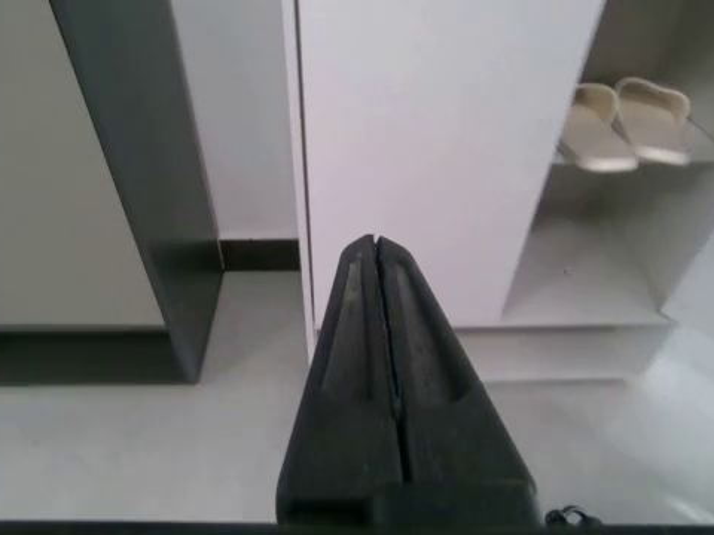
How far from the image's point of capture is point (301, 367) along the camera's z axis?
0.821m

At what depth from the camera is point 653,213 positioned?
0.742 meters

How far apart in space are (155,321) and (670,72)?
795 millimetres

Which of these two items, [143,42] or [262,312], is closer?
[143,42]

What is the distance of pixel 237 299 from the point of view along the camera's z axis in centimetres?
92.2

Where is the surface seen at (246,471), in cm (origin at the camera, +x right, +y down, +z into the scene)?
(-16.0, 29.2, 69.7)

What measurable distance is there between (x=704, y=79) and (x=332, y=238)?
0.512 metres

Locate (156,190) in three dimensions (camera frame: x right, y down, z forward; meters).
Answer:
(-0.254, -0.097, 0.615)

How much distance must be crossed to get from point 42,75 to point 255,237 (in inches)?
20.80

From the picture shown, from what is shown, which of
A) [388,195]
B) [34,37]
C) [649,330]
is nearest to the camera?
[34,37]

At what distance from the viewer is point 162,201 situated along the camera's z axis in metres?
0.634

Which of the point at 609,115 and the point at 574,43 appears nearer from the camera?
the point at 574,43

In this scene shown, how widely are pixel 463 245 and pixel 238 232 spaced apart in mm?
490

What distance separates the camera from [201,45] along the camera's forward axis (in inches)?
27.92

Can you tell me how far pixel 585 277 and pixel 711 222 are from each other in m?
0.186

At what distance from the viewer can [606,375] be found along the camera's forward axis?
80.3 centimetres

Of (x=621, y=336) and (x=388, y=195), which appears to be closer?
(x=388, y=195)

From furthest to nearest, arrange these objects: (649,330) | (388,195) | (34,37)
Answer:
(649,330) > (388,195) > (34,37)

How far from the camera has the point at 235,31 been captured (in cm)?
69.8

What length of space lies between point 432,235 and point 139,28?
412mm

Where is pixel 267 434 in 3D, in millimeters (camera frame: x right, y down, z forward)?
(-138, 252, 738)

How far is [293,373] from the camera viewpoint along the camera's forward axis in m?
0.812

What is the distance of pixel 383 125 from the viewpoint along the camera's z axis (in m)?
0.486
